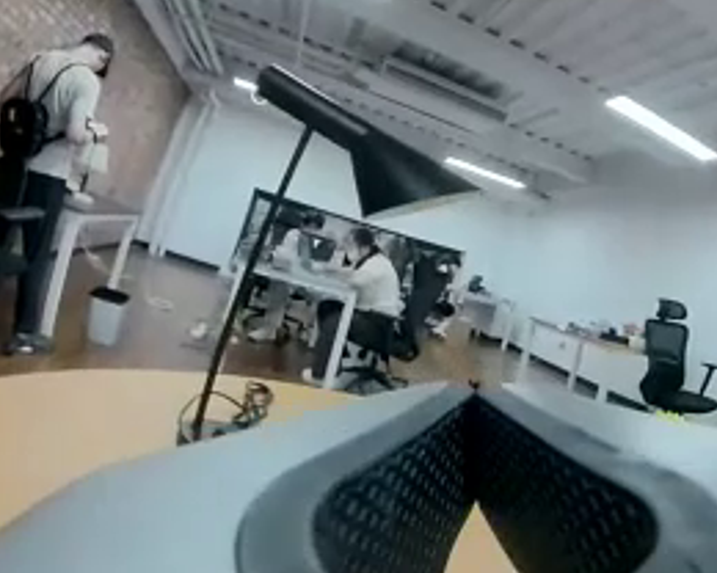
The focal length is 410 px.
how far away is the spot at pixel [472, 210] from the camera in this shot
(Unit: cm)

The depth is 560.0 centimetres.

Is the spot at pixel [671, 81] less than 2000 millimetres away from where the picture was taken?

No.

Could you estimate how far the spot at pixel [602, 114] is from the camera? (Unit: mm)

3027 millimetres.

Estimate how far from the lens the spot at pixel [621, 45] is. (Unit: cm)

About 223.5 centimetres.

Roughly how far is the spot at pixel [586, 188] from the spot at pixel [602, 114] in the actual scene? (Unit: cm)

~201.1 centimetres

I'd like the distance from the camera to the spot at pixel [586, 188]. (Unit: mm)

Looks like 4837 millimetres.

